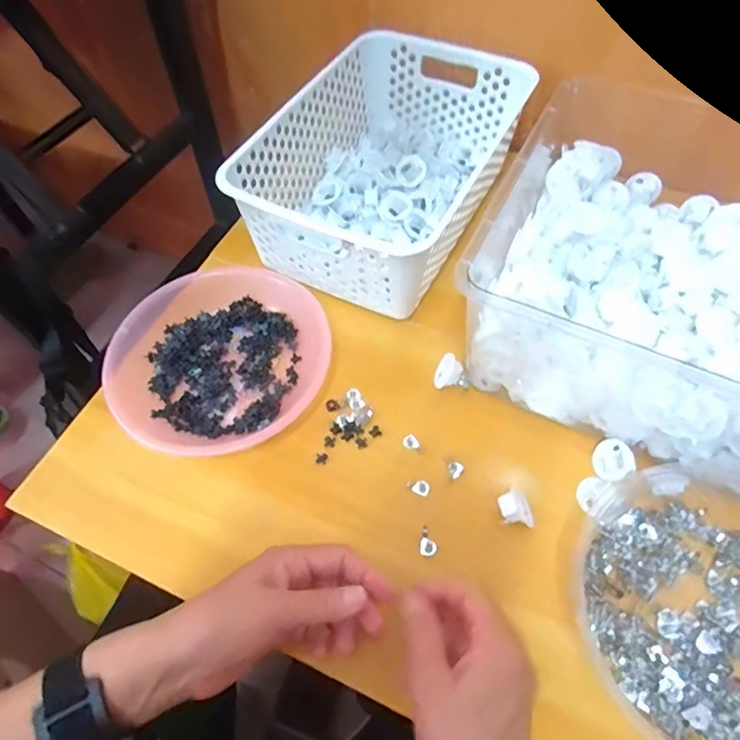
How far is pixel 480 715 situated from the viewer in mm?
265

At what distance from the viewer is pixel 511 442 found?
0.427 m

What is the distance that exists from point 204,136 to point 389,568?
0.661m

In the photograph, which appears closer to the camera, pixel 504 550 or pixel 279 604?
pixel 279 604

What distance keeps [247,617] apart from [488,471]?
215 mm

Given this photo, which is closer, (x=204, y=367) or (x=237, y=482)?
(x=237, y=482)

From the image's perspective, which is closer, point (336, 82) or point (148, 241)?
point (336, 82)

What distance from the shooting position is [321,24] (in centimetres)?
67.2

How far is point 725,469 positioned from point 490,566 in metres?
0.188

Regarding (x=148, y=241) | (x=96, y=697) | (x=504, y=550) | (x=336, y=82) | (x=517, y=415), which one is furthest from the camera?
(x=148, y=241)

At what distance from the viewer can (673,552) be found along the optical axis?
14.77 inches

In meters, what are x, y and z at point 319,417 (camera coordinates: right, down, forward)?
(-0.044, 0.041, 0.443)

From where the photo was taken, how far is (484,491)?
0.407 meters

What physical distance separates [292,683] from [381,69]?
32.38 inches

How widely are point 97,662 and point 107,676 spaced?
1.1 centimetres

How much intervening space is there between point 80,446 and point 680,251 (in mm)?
571

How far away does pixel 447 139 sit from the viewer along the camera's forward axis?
62.5 centimetres

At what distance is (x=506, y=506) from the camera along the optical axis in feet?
1.260

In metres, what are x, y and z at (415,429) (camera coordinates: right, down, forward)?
(0.039, 0.051, 0.437)

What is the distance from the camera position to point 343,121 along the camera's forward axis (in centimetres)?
58.9

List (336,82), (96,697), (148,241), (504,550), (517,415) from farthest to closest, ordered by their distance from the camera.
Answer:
(148,241), (336,82), (517,415), (504,550), (96,697)

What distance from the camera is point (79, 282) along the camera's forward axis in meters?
1.136

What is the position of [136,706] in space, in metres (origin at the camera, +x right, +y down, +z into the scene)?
(-0.129, 0.186, 0.281)
